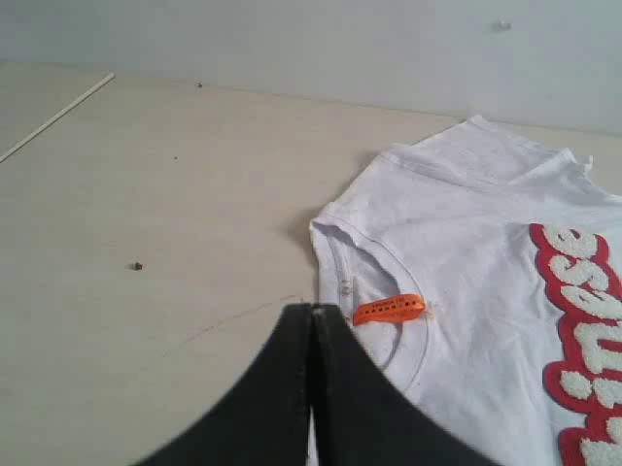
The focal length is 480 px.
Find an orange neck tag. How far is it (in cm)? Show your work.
Location: (389, 309)
Edge pixels: (384, 299), (391, 322)
Apparent span = √((391 - 384)² + (322 - 299)²) = 24 px
Actual span ≈ 1.7 cm
Distance from the camera = focal length · actual span / apparent span = 480 · 1.7 / 24 = 34.0 cm
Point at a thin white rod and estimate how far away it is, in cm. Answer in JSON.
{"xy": [53, 118], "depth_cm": 55.8}
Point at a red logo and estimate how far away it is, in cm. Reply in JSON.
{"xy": [583, 340], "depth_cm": 34.4}
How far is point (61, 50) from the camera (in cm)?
66.5
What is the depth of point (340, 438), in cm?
6.4
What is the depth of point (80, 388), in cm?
28.5
